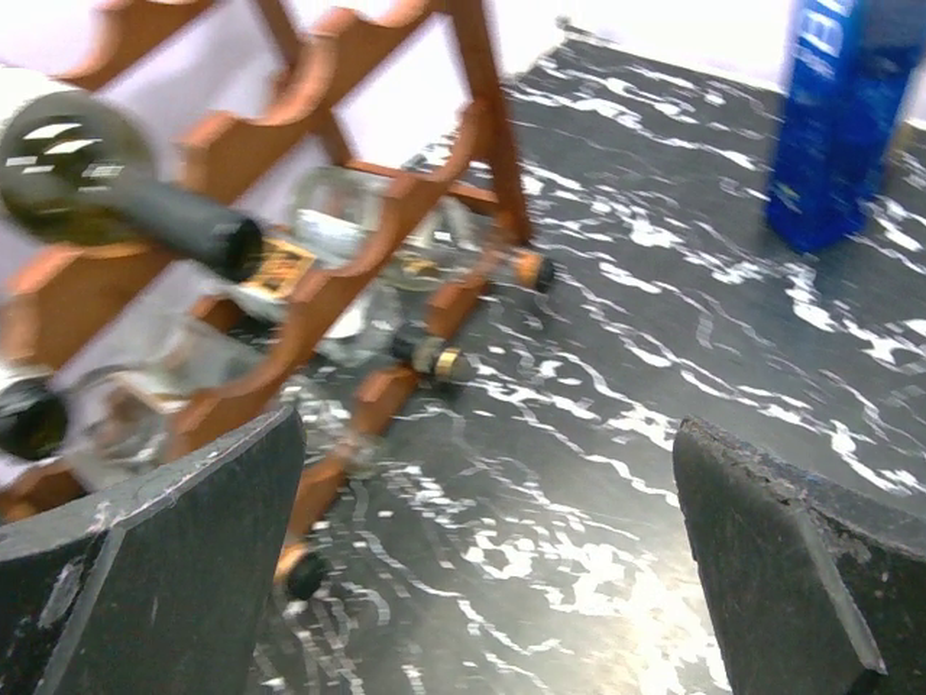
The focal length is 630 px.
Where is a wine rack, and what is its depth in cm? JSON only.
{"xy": [235, 145], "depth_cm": 29.9}
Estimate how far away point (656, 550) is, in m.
0.391
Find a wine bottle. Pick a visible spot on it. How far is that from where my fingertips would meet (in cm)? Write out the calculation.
Where the fingertips would meet: at (483, 428), depth ≈ 14.9 cm
Wine bottle: at (12, 141), depth ≈ 26.4 cm
Ahead = object depth - fingertip depth = 26.4 - 14.9 = 11.5 cm
Right of the fingertips ≈ -20.3 cm
Down from the fingertips ≈ -10.8 cm
Straight-line distance = √(ahead² + right² + down²) = √(11.5² + (-20.3)² + (-10.8)²) = 25.7 cm
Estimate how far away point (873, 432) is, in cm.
40.6
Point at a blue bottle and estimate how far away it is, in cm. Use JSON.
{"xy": [860, 36], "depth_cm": 36.8}
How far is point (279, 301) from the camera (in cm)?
48.9
